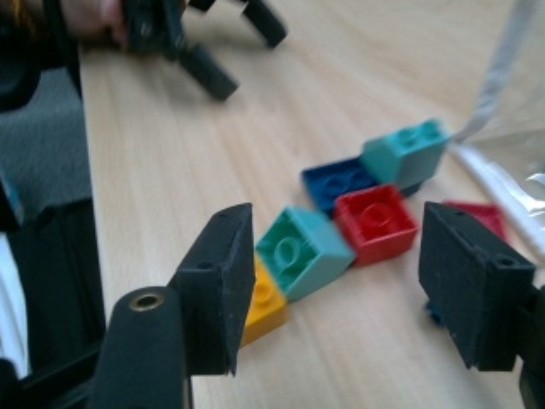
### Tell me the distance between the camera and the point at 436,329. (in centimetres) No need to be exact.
The camera is 16 centimetres from the point at 436,329.

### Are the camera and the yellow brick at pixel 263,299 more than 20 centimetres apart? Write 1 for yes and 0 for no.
0

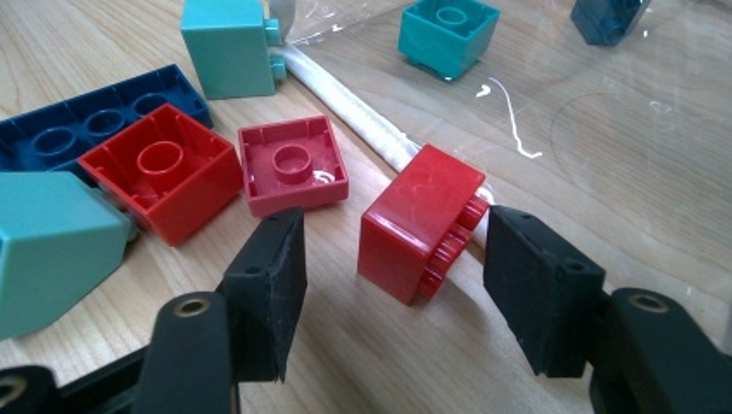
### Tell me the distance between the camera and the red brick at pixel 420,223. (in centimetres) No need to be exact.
The camera is 9 centimetres from the red brick at pixel 420,223.

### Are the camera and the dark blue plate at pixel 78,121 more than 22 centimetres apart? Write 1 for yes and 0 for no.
0

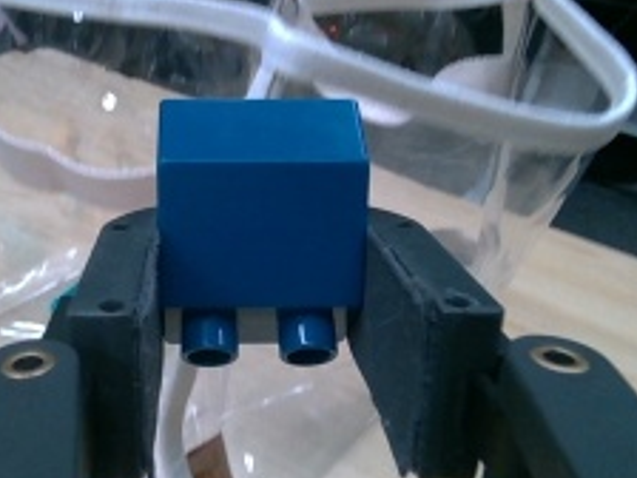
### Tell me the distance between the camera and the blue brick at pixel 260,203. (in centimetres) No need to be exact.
The camera is 9 centimetres from the blue brick at pixel 260,203.

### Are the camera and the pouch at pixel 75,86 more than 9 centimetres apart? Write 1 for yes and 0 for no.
1

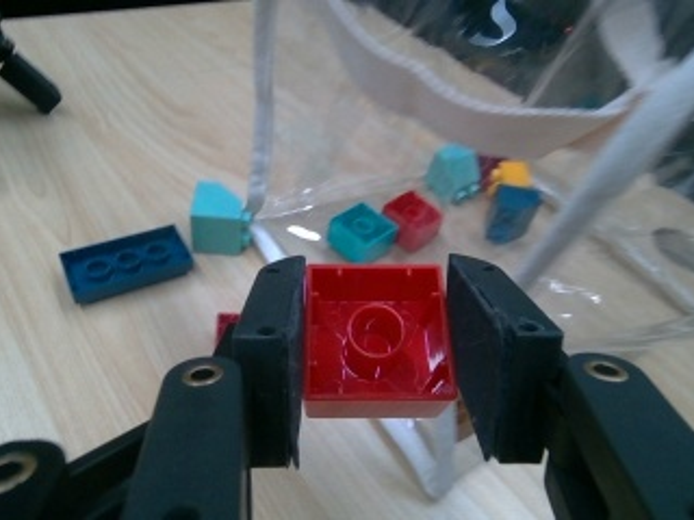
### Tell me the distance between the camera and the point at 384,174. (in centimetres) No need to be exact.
The camera is 38 centimetres from the point at 384,174.

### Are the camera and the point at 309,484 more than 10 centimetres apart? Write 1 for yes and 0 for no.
1

